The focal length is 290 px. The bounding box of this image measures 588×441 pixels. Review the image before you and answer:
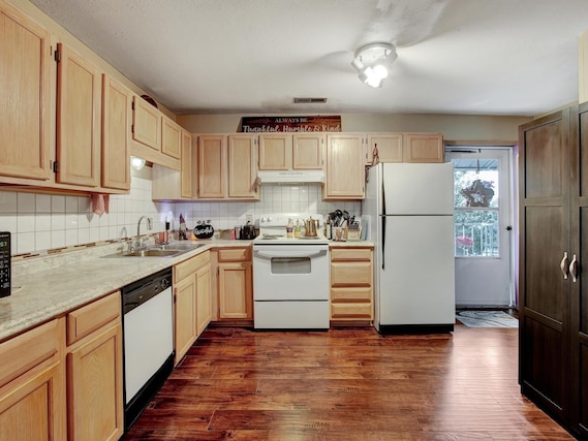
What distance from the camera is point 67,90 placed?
1568 millimetres

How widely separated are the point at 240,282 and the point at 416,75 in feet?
8.75

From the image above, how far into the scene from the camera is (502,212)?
3.87 m

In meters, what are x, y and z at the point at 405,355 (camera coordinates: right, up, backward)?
(0.98, -1.19, -2.57)

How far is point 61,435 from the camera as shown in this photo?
3.80 feet

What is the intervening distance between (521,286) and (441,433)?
110cm

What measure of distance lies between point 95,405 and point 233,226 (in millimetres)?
2536

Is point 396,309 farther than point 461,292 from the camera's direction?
No

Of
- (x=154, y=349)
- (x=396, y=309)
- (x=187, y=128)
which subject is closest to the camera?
(x=154, y=349)

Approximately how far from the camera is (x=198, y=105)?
134 inches

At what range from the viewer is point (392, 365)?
241 centimetres

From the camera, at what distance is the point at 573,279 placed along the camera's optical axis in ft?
5.24

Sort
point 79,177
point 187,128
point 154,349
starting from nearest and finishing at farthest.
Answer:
1. point 79,177
2. point 154,349
3. point 187,128

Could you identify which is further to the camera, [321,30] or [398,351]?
[398,351]

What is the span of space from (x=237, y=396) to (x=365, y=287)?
1.72 m

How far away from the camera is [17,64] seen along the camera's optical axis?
4.21 feet

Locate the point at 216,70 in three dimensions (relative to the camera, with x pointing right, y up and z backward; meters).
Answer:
(-0.68, 1.31, -2.57)

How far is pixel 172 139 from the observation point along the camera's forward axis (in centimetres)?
297

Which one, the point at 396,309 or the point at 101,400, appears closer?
the point at 101,400

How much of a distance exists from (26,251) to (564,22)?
364 cm

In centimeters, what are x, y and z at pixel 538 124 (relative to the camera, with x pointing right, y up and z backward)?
(153, 60, -183)

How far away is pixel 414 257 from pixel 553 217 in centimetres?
137

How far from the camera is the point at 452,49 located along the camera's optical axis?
2.23 m
